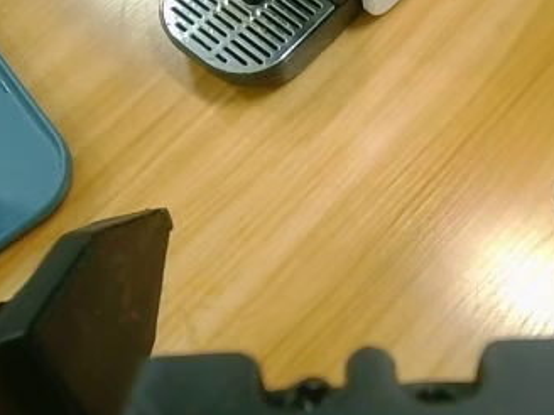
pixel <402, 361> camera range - 24.0 cm
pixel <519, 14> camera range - 30.3 cm
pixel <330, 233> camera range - 27.0 cm
